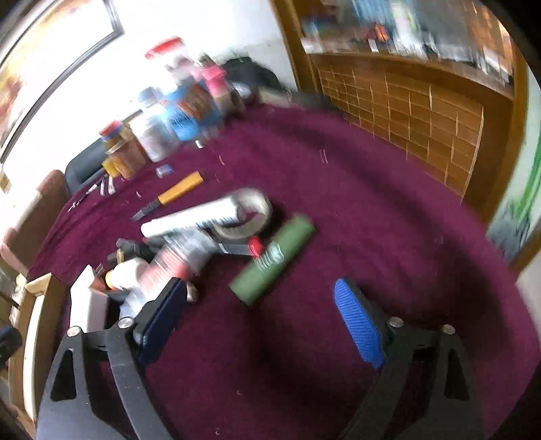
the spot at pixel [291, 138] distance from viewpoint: 28 cm
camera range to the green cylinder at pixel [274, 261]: 15 cm
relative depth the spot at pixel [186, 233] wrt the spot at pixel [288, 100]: -27 cm
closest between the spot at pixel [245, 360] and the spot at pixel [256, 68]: The spot at pixel [245, 360]
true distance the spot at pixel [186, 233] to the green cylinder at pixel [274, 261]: 7 cm
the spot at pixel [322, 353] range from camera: 11 cm
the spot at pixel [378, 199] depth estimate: 17 cm
